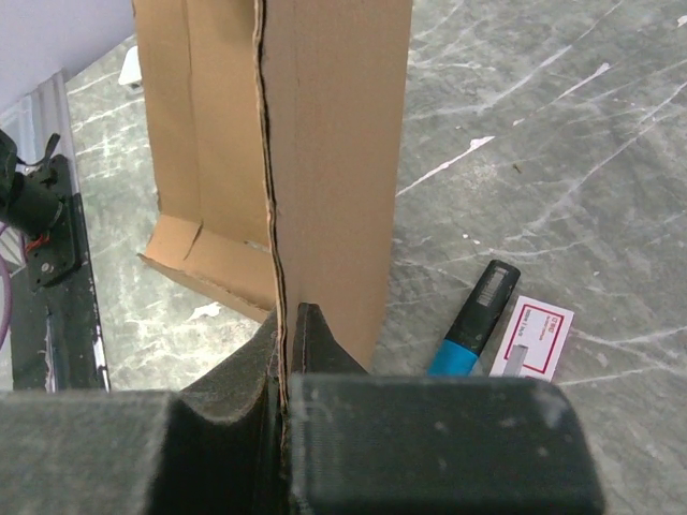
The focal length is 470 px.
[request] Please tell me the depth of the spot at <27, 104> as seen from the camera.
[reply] 27.9 in
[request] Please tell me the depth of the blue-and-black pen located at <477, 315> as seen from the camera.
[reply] 13.6 in
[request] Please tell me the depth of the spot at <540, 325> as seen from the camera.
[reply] 12.9 in
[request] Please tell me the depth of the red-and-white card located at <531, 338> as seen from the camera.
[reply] 12.9 in
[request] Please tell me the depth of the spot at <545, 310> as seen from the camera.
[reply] 13.1 in
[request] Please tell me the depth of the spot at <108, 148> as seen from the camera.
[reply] 23.6 in
